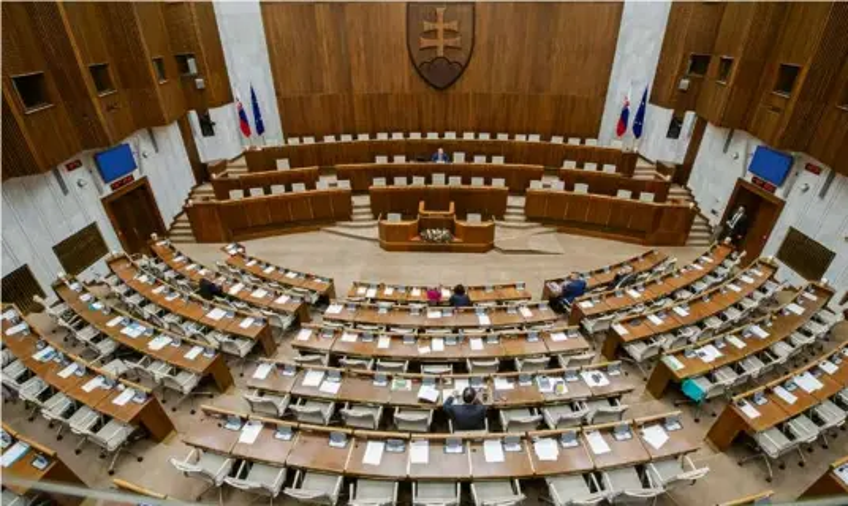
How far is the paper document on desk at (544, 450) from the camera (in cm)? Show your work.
Opposite edges: (533, 449), (558, 449)
Physical size ~ 33.5 cm
Size in pixels = 558 - 533 = 25 px
Focal length ~ 410 px
Distance = focal length * physical size / size in pixels = 410 * 33.5 / 25 = 549.4 cm
